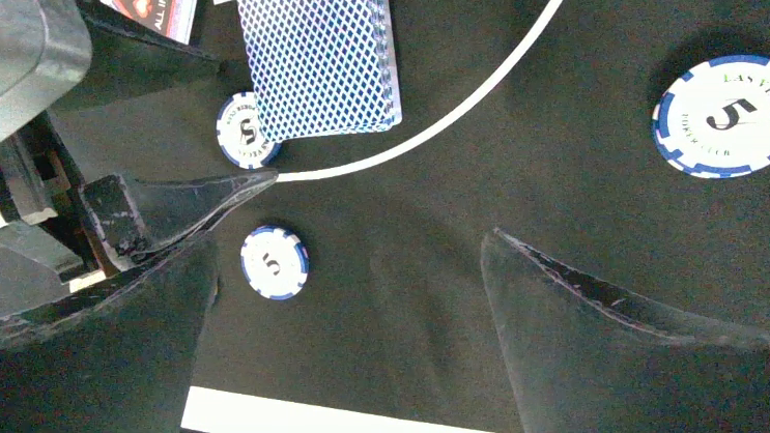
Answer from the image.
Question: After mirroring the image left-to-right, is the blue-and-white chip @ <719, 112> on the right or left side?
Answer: left

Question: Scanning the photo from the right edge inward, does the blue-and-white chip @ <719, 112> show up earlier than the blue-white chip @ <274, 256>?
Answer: yes

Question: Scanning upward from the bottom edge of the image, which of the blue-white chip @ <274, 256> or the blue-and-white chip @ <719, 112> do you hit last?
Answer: the blue-and-white chip

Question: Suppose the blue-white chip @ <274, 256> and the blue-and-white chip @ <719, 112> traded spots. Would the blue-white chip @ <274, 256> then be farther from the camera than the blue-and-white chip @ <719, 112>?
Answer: no

